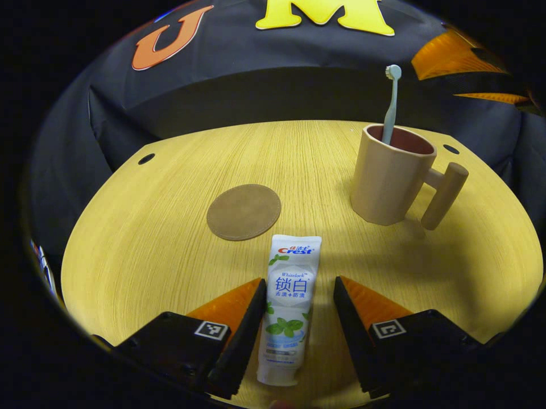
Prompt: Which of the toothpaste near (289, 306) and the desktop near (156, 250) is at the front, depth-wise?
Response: Looks like the toothpaste.

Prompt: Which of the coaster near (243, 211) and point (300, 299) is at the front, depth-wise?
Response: Looks like point (300, 299).

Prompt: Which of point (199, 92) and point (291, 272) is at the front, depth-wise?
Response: Looks like point (291, 272).

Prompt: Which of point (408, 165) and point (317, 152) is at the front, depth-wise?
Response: Looks like point (408, 165).

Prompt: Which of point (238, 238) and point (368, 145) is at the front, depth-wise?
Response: Looks like point (368, 145).

